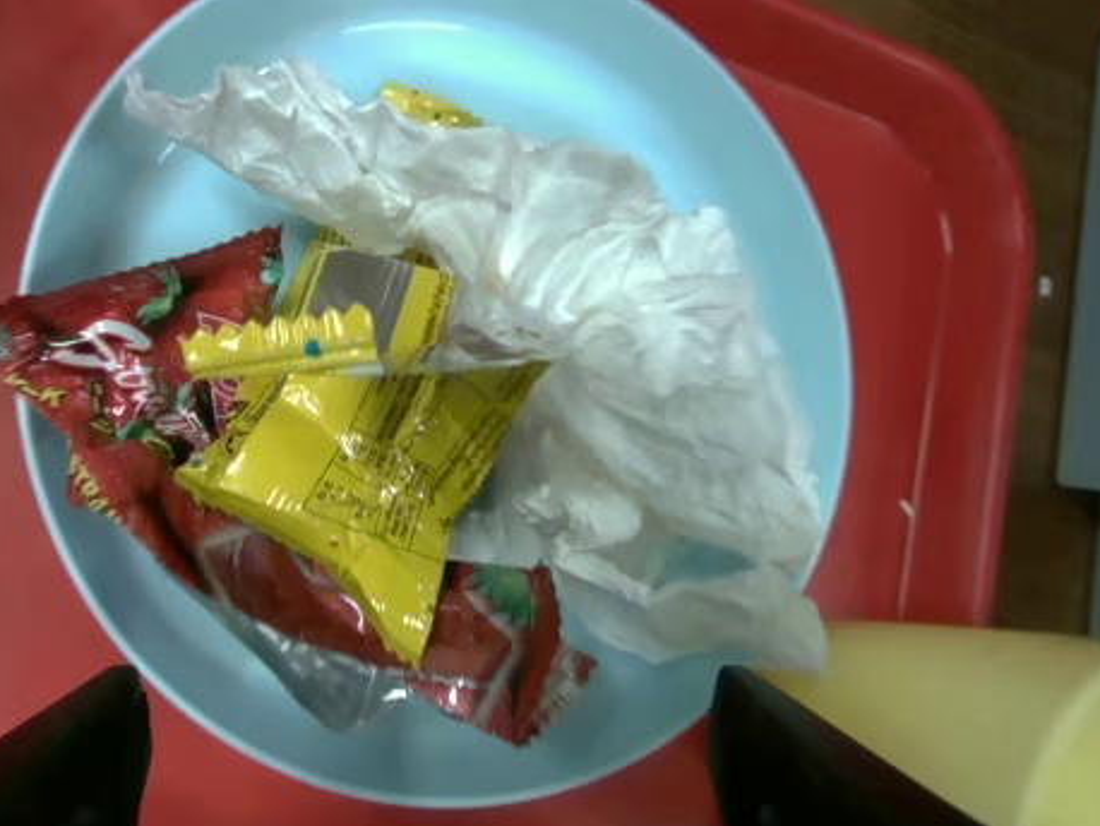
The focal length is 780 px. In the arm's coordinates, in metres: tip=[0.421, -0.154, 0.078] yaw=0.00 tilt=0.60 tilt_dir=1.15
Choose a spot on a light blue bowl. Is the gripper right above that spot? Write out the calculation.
Light blue bowl: pixel (582, 68)
Spot straight below the gripper: (367, 649)
Offset right in the image ≈ 0.055 m
Offset up in the image ≈ 0.129 m
Image right, in the arm's axes = (cos(yaw), sin(yaw)) = (cos(0.00), sin(0.00)) = (1.000, 0.000)
Image up, in the arm's axes = (-sin(yaw), cos(yaw)) = (0.000, 1.000)
Move = offset right × image right + offset up × image up = 0.055 × (1.000, 0.000) + 0.129 × (0.000, 1.000) = (0.055, 0.129) m
Goal = tip + move = (0.421, -0.154) + (0.055, 0.129) = (0.476, -0.025) m
Length of the move = √(0.055² + 0.129²) = 0.140 m
Lined up (within 0.02 m)? 0.140 ≥ 0.02, so no
